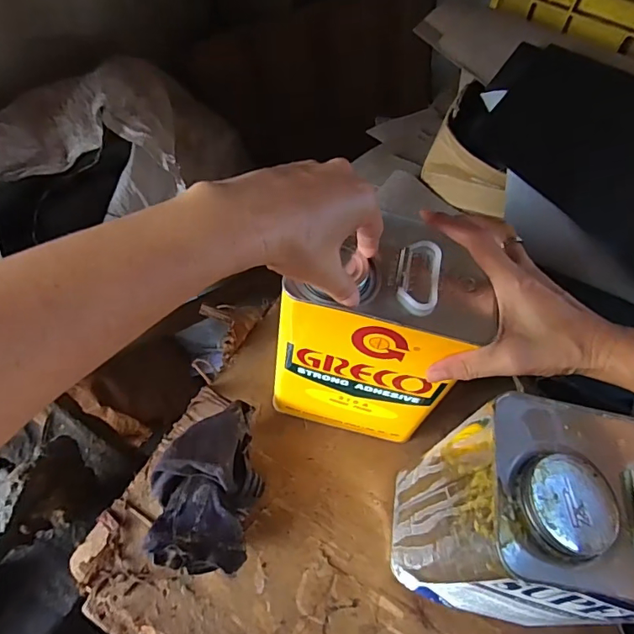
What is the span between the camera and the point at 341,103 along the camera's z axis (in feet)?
3.55

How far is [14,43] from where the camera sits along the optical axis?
72.1 cm

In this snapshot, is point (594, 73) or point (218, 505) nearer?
point (218, 505)

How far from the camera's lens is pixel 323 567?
17.84 inches

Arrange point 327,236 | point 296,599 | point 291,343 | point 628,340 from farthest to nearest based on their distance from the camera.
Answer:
point 296,599
point 291,343
point 628,340
point 327,236

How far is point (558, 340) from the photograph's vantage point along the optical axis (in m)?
0.32

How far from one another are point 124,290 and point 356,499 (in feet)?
1.24

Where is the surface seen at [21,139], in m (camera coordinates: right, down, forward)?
(-0.419, -0.253, 0.658)

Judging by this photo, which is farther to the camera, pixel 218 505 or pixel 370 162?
pixel 370 162

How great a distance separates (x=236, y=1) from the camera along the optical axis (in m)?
0.95

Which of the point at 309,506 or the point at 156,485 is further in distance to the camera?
the point at 309,506

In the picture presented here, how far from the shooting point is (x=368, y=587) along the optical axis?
0.45m

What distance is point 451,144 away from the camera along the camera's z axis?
0.57m

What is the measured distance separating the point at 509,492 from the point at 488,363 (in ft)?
0.27

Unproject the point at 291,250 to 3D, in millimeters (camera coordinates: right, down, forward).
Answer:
(-13, -34, 237)

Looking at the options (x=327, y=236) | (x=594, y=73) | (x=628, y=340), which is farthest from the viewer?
(x=594, y=73)

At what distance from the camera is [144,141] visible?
670mm

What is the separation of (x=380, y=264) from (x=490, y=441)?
147 millimetres

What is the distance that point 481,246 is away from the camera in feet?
1.12

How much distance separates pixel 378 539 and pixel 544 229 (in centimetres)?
38.6

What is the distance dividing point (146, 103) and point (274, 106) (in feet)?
1.48

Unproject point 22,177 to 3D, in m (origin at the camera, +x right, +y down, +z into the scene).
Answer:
(-0.400, -0.190, 0.634)

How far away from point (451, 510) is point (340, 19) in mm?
1024
